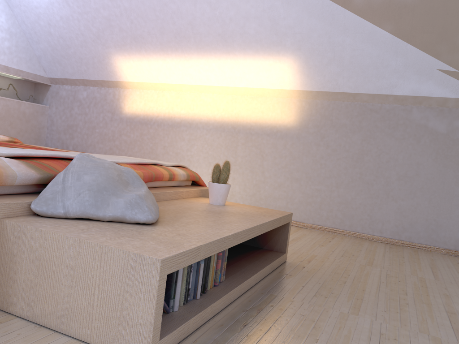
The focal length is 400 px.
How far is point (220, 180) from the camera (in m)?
2.36
